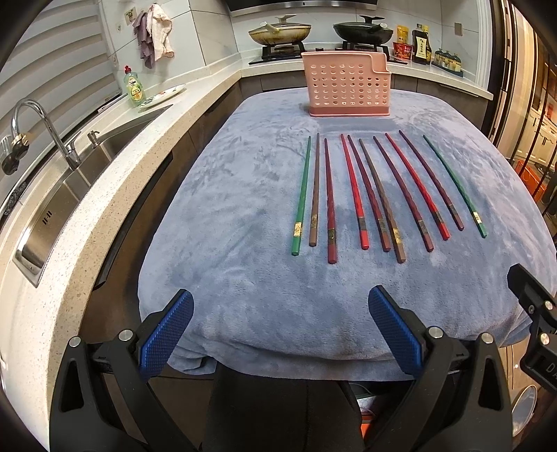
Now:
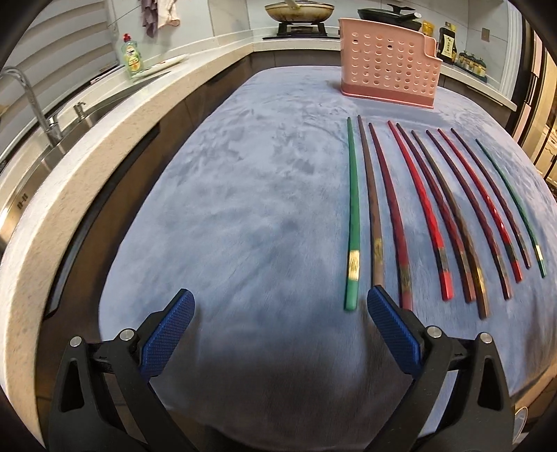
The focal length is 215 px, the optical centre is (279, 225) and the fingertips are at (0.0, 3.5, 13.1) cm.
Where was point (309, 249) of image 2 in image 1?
[272, 224]
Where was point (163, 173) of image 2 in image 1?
[180, 188]
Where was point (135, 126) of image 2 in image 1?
[156, 155]
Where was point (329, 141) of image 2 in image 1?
[292, 157]
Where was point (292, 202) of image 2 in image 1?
[264, 199]
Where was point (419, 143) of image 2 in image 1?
[363, 148]
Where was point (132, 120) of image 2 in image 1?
[153, 150]
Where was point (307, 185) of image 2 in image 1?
[274, 188]
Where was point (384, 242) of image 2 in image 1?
[319, 217]
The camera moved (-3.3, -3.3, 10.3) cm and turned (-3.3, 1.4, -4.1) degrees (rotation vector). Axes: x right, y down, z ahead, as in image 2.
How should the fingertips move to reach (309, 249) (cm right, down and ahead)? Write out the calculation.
Match in image 1: (272, 224)
Lens distortion: small
Corrected for the turn = (272, 224) rotated by (3.3, -1.4, 4.1) degrees = (267, 211)
Disparity in x = 267 - 309 = -42 px
Pixels from centre = 267 - 279 = -12 px
Depth = (focal length * move right - pixels from centre * move ahead) / disparity = (215 * (-3.3) - (-12) * 10.3) / (-42) = (-709.5 - (-123.6)) / (-42) = -585.9 / (-42) = 13.9 cm
Right of the camera = (x - centre x) * depth / focal length = (309 - 279) * 13.9 / 215 = 1.9 cm
Down from the camera = (y - centre y) * depth / focal length = (249 - 225) * 13.9 / 215 = 1.6 cm
From the fingertips = (right, down, depth) - fingertips = (1.9, 1.6, 13.9) - (0.0, 3.5, 13.1) = (1.9, -1.9, 0.8) cm
Is that point where the fingertips would close? maybe
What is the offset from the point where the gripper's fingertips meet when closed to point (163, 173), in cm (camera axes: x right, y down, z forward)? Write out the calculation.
Match in image 1: (180, 188)
Lens distortion: too large to triangulate
Depth ~ 22.1 cm
Right of the camera ~ -13.6 cm
Down from the camera ~ -6.2 cm
From the fingertips = (right, down, depth) - fingertips = (-13.6, -6.2, 22.1) - (0.0, 3.5, 13.1) = (-13.6, -9.7, 9.0) cm
Is that point where the fingertips would close? no
